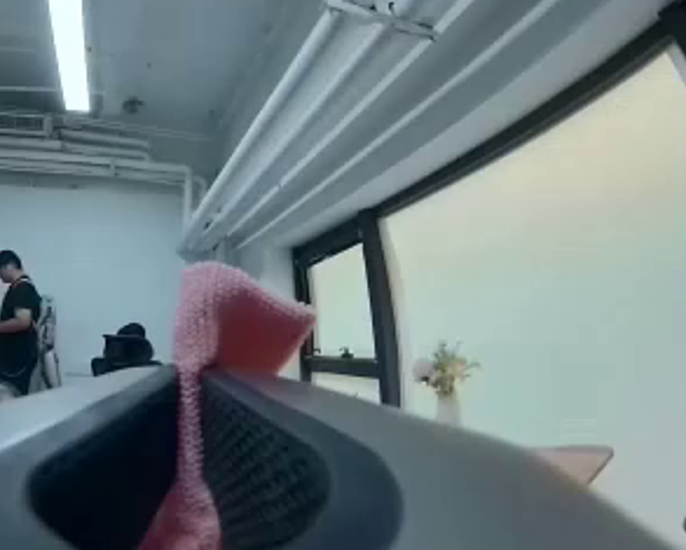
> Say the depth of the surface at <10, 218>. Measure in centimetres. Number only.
241
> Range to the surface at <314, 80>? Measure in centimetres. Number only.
121
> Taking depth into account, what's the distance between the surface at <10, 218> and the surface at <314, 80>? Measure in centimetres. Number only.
336
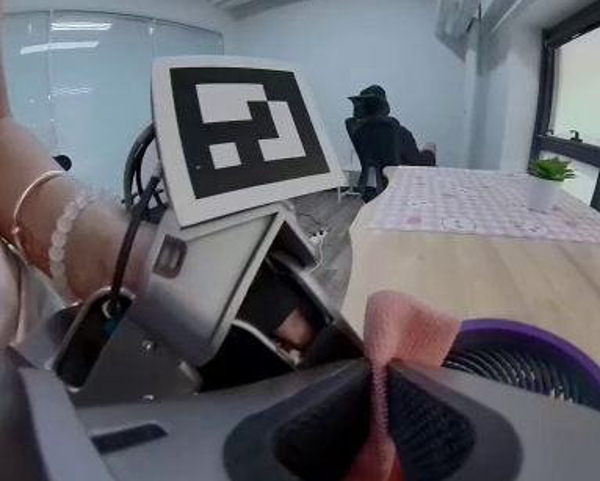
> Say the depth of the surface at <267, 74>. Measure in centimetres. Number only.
11
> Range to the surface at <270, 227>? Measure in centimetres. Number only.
11
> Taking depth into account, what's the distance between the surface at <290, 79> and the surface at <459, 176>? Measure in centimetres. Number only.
99
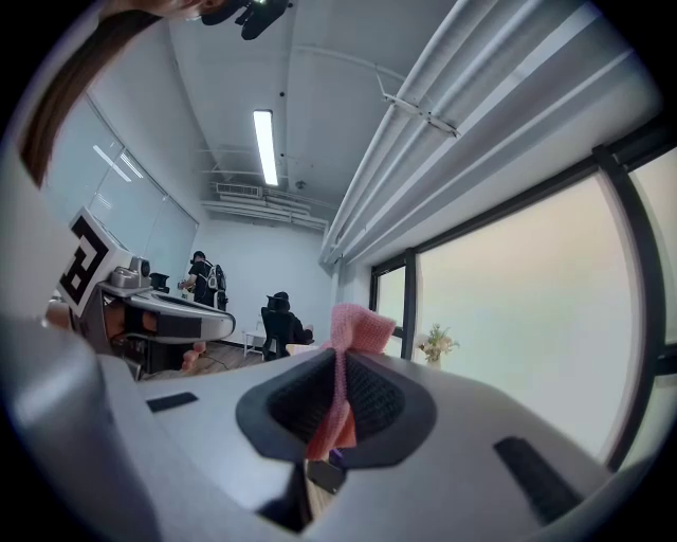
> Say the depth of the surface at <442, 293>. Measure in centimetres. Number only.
123
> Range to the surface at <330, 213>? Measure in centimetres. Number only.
339
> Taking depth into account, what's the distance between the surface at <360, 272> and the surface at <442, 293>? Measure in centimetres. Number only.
145
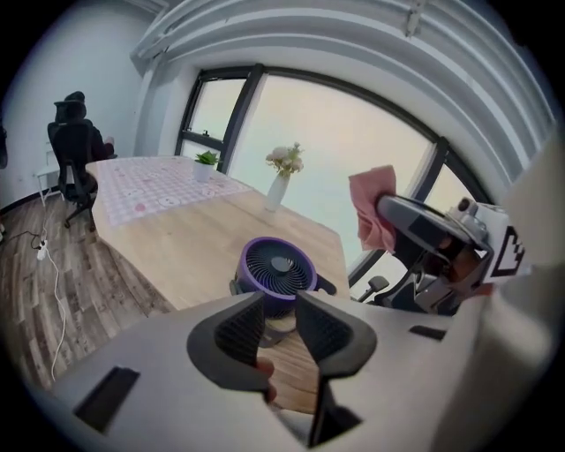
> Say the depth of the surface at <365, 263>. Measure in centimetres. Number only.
103
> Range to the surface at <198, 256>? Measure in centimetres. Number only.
27
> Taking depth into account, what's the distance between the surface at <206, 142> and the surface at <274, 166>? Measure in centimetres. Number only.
128
